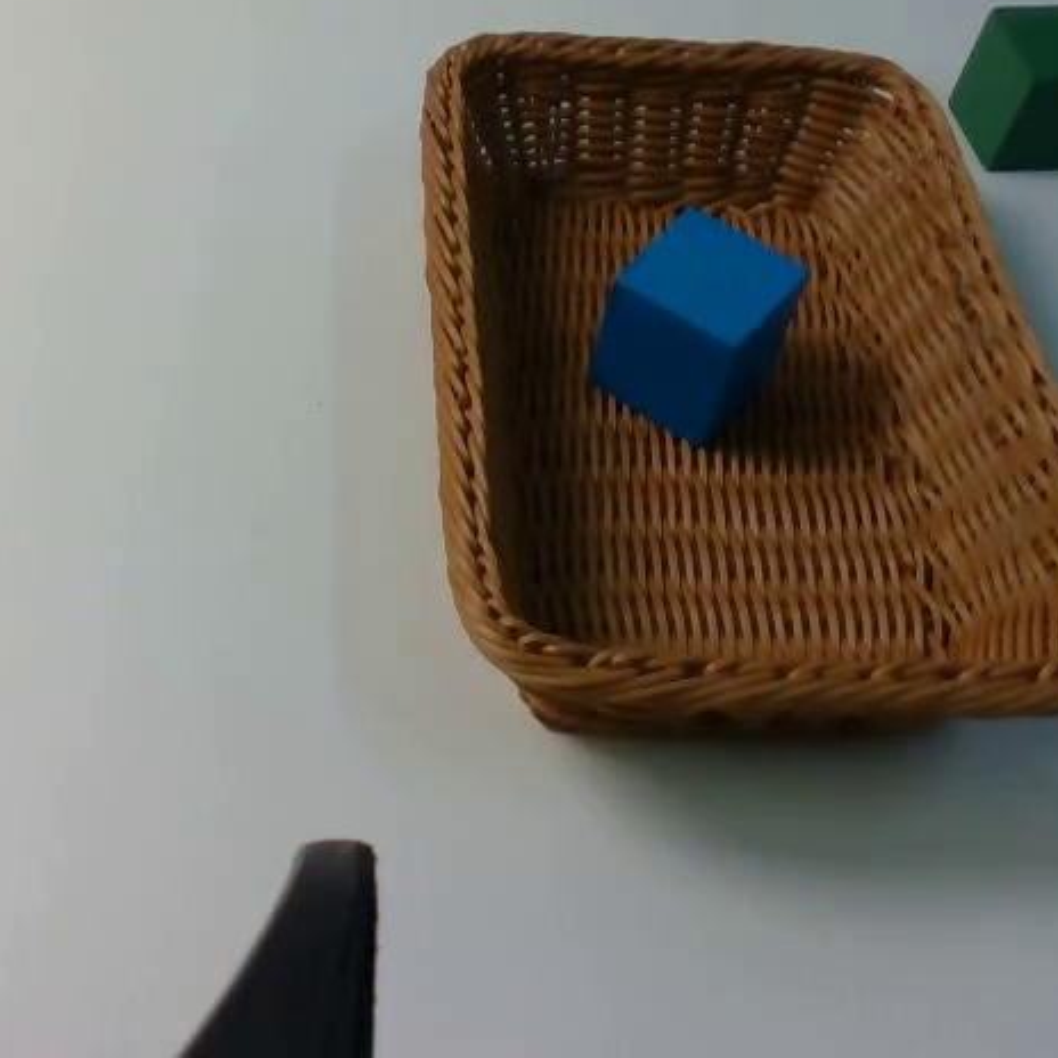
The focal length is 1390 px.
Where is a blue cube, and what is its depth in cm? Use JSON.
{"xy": [696, 315], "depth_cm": 46.9}
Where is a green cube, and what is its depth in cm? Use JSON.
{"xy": [1022, 94], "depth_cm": 59.7}
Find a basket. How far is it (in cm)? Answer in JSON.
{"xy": [869, 562], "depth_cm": 47.9}
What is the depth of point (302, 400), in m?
0.52
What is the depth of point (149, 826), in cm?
41.9
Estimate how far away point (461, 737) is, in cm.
44.2
